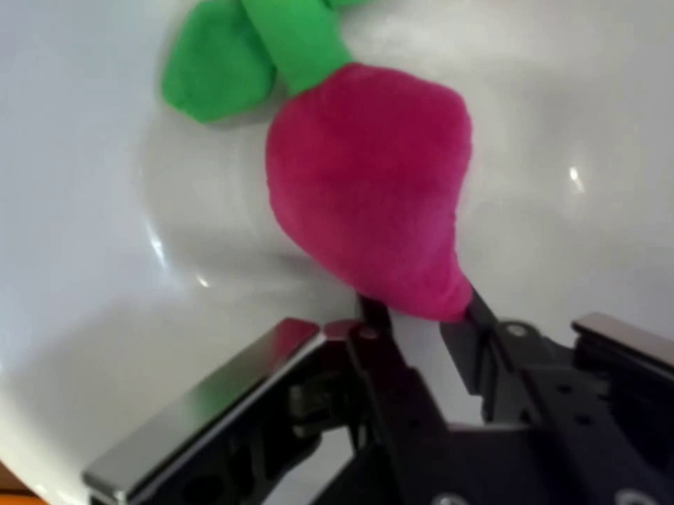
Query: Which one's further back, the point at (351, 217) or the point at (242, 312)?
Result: My answer is the point at (242, 312).
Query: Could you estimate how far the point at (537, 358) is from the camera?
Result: I'd say 11.4 centimetres.
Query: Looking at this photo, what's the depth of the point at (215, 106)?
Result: 15.5 centimetres from the camera.
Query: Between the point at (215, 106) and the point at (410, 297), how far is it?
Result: About 8.1 centimetres, straight-line.
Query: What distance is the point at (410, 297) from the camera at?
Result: 13.9 centimetres or so.
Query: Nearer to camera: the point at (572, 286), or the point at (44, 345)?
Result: Closer: the point at (44, 345)
